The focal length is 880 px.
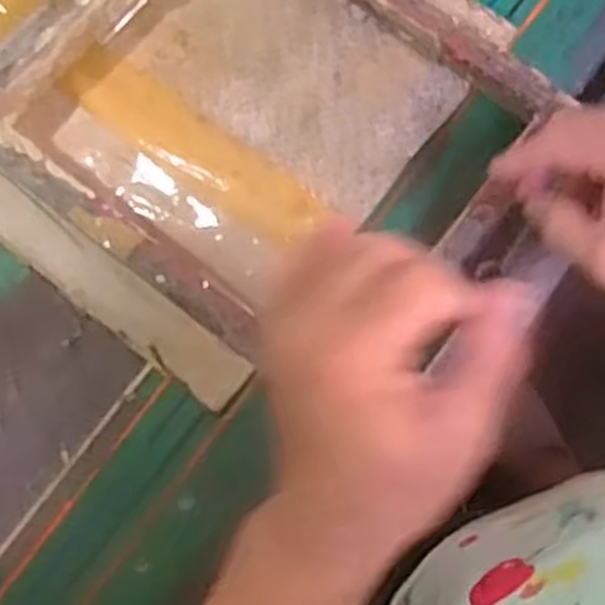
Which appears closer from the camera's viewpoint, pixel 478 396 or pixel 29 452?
pixel 478 396

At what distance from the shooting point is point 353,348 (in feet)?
1.15

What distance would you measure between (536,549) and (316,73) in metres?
0.36

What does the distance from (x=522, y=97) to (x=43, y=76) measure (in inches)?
13.07

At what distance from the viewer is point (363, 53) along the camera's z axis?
0.62 metres

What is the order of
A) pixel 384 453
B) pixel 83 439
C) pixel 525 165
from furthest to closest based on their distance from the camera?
pixel 83 439
pixel 525 165
pixel 384 453

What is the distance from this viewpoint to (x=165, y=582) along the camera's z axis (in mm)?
584

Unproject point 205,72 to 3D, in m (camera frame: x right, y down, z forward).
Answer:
(-0.069, -0.166, 0.631)

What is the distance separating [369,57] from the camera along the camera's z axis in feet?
2.03

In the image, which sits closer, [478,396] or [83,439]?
[478,396]

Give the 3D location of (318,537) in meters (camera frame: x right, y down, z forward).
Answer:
(0.008, 0.092, 0.360)

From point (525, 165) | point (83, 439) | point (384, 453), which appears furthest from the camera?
point (83, 439)

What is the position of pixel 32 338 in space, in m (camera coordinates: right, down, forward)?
(-0.175, 0.021, 0.610)

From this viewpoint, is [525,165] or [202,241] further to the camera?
[202,241]

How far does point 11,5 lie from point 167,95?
0.14m

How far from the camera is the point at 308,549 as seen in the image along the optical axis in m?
0.36

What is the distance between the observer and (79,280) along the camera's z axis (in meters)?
0.61

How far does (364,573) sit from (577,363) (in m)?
1.16

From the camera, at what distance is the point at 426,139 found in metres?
0.59

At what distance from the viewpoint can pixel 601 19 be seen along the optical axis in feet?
2.02

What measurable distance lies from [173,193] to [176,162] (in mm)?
24

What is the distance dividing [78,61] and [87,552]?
1.102ft

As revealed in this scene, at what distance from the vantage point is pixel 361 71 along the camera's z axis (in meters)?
0.61
